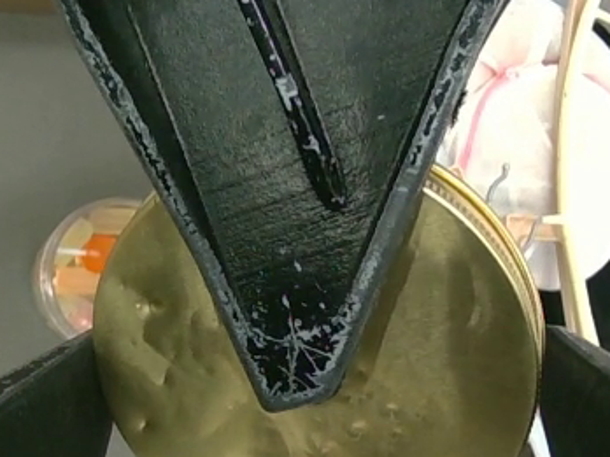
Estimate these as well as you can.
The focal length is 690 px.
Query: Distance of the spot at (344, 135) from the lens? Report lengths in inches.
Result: It's about 4.0 inches away.
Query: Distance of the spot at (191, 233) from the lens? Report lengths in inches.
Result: It's about 4.1 inches away.
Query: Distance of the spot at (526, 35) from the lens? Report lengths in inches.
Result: It's about 18.5 inches away.
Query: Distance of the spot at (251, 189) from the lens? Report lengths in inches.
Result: It's about 4.1 inches away.
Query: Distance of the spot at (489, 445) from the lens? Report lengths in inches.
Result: It's about 4.5 inches away.
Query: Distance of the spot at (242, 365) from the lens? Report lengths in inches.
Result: It's about 4.4 inches away.
